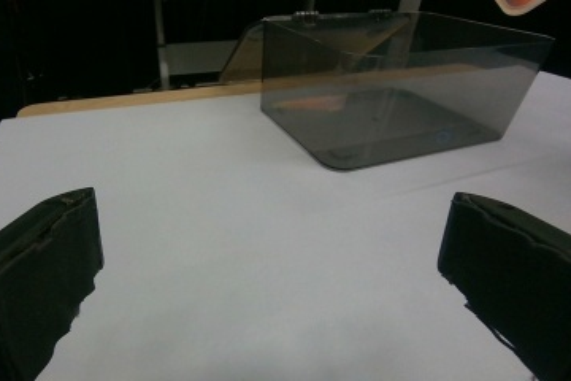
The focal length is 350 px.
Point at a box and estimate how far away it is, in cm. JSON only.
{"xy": [395, 86], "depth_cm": 26.7}
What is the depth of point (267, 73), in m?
0.373
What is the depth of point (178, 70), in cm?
173.2
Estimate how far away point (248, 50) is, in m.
0.423
